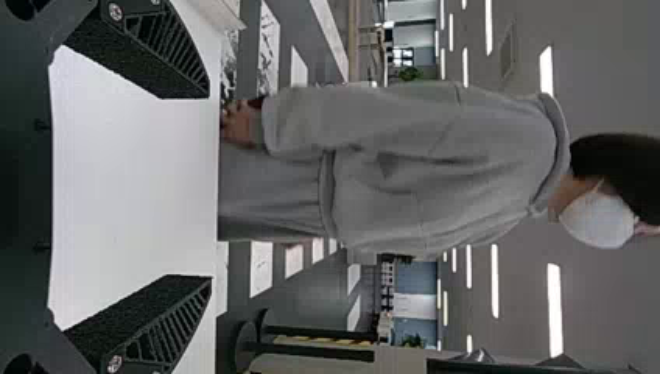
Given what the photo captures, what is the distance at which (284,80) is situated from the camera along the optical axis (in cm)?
306.2

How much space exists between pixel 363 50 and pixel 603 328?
693.1cm

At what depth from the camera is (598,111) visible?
284.8 cm

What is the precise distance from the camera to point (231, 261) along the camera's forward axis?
214.5 centimetres

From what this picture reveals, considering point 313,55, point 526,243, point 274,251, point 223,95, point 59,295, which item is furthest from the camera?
point 526,243

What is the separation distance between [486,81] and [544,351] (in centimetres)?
470.7

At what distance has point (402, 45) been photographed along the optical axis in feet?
43.02

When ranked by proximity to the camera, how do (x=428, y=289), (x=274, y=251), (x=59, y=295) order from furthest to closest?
(x=428, y=289) → (x=274, y=251) → (x=59, y=295)

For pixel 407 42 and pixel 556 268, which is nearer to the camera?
pixel 556 268

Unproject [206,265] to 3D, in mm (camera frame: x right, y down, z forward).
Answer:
(-212, 132, 554)

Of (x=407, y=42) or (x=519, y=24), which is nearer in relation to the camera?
(x=519, y=24)

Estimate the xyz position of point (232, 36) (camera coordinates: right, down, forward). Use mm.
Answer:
(-658, -955, 2157)

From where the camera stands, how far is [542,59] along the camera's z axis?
394.8 centimetres

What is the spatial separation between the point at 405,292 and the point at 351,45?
963.6 cm

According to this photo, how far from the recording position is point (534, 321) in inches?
164.25

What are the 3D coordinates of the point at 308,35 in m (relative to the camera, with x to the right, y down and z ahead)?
(-0.298, -1.704, 3.815)

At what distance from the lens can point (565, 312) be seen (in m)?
3.39

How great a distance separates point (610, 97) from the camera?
268.9 centimetres

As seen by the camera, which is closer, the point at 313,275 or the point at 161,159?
the point at 161,159

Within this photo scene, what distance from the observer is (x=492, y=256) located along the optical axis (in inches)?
240.50

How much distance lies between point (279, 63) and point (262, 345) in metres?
2.23

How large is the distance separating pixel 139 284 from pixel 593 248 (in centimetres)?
353.8

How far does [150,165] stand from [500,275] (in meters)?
6.18
